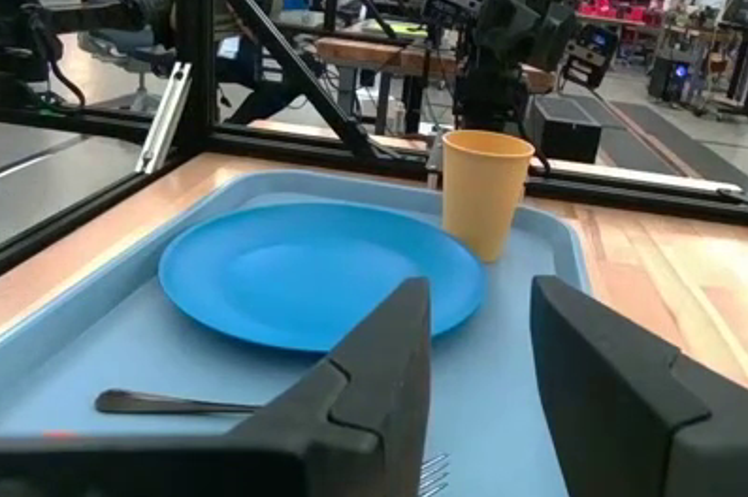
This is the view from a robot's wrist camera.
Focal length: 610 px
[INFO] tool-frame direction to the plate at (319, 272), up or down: Down.
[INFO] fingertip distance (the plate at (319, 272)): 41 cm.
